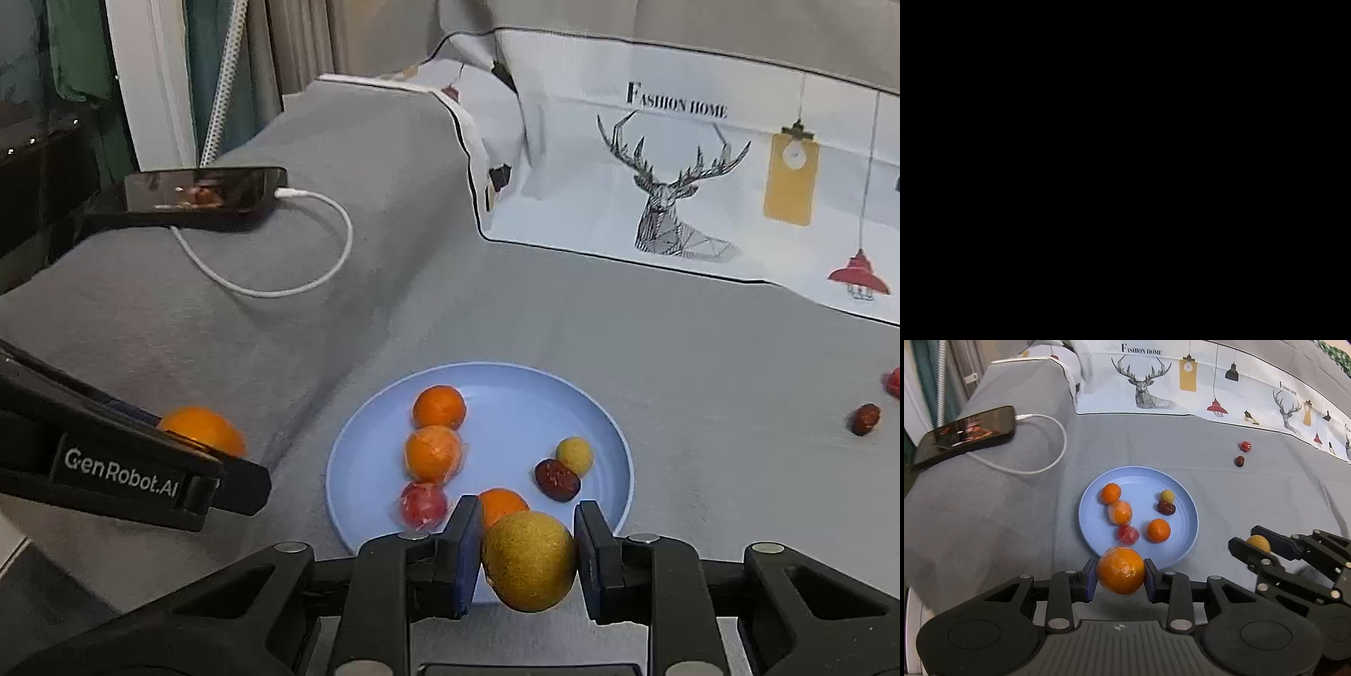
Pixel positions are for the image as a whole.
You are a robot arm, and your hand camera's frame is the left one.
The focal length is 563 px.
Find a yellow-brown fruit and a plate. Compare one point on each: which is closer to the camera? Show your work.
Yellow-brown fruit: at (530, 561), depth ≈ 12.2 cm
Plate: at (611, 432), depth ≈ 37.8 cm
Depths: 12.2 < 37.8
Closer: yellow-brown fruit
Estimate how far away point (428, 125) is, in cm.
50.3
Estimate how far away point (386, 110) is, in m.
0.484
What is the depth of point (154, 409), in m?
0.269
